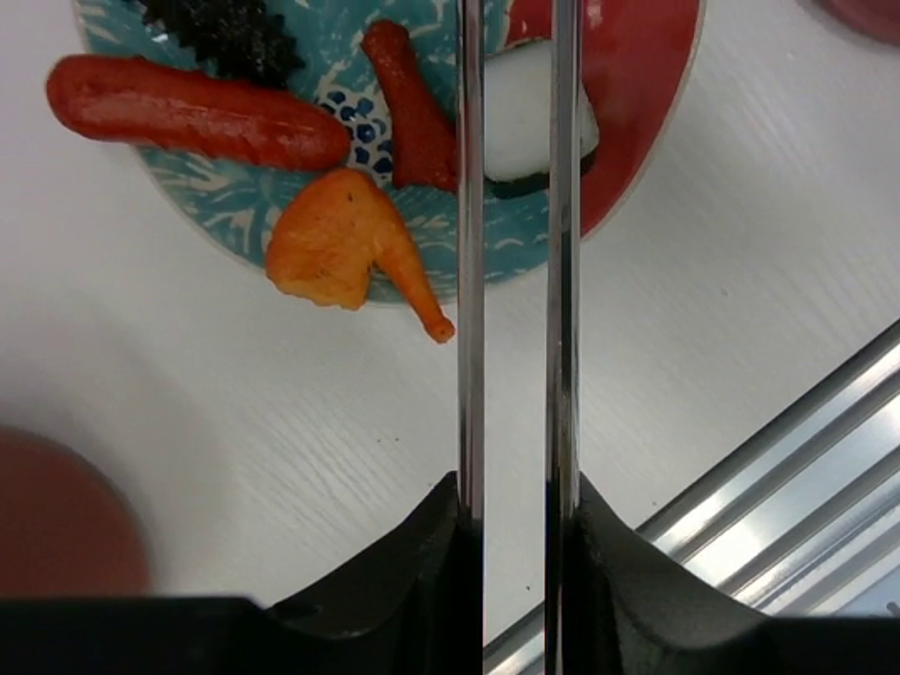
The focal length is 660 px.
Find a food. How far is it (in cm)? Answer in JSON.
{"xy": [341, 230], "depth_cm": 22.8}
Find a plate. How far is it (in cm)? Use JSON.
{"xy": [639, 42], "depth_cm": 22.8}
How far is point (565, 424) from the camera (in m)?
0.11
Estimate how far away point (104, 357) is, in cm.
28.2
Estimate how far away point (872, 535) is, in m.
0.30
